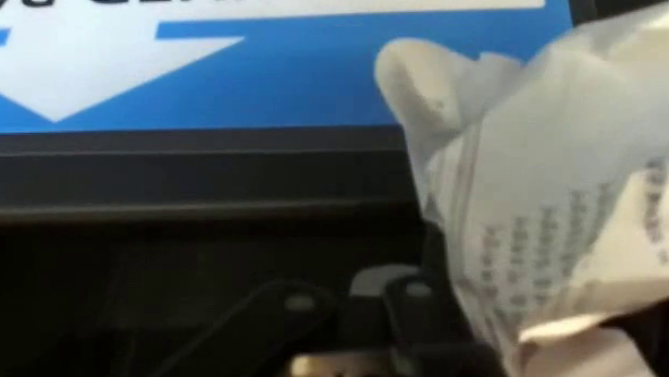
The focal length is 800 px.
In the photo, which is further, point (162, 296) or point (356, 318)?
point (162, 296)

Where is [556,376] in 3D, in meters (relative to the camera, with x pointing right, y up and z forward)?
(0.035, -0.030, 0.129)

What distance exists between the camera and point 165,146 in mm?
204

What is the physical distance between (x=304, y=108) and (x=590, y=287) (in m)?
0.10

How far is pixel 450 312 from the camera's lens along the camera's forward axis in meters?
0.12

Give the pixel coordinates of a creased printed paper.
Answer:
[618,183]

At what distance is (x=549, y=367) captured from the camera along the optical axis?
5.16 inches

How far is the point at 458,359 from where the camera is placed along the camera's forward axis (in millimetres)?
103

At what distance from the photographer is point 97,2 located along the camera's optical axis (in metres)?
0.23

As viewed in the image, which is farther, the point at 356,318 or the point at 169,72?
the point at 169,72

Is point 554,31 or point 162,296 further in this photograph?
point 162,296

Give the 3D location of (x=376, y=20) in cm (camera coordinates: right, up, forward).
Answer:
(1.2, 4.6, 21.7)

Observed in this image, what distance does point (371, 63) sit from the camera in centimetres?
21.0

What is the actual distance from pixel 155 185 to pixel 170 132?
15 millimetres

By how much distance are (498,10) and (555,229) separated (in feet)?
0.32

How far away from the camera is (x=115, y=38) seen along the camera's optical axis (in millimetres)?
223

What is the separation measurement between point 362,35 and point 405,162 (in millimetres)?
42

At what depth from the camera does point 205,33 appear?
0.723 ft
